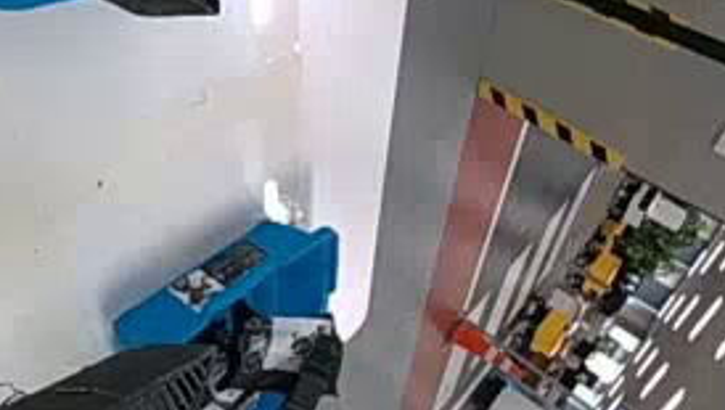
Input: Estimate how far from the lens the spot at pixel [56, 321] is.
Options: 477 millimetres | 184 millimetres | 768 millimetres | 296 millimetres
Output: 477 millimetres
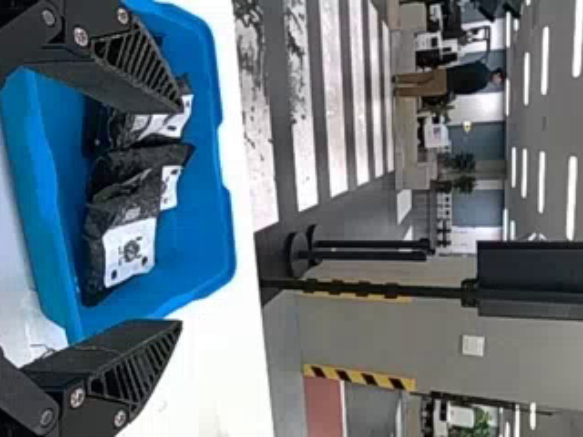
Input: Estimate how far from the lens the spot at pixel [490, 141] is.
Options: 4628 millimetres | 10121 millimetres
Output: 10121 millimetres
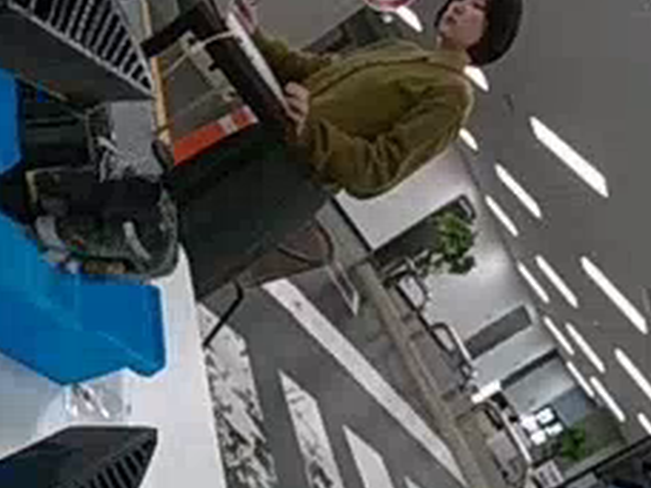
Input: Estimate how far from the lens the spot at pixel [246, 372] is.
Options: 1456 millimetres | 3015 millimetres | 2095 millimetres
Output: 3015 millimetres
